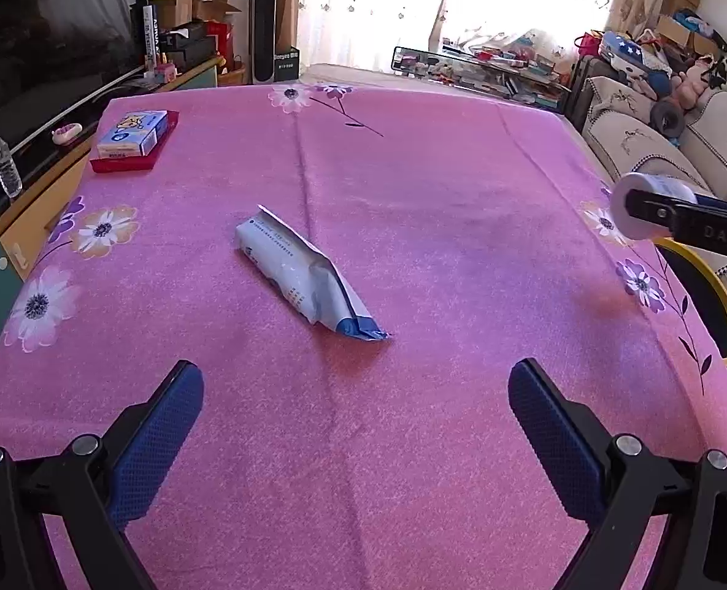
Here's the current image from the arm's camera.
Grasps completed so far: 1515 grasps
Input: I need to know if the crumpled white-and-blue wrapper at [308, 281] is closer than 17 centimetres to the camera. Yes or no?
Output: No.
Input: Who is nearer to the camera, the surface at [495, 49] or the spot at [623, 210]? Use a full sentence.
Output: For the surface at [495, 49] versus the spot at [623, 210], closer to the camera is the spot at [623, 210].
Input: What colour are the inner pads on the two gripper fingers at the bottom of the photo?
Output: The pads are dark blue.
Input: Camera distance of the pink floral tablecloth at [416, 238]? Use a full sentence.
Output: The range from the camera to the pink floral tablecloth at [416, 238] is 28.4 centimetres.
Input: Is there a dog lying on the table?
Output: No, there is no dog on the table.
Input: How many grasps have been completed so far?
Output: 1515 grasps
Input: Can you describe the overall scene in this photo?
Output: A cloth-covered table with a flower pattern stands in a cluttered living room, with a crumpled packet lying in the middle and a small box on a tray at the far left. Two gripper fingers reach in from the bottom, and another dark gripper holds a white object at the right. Behind the table are a sofa piled with belongings and a bright curtained window.
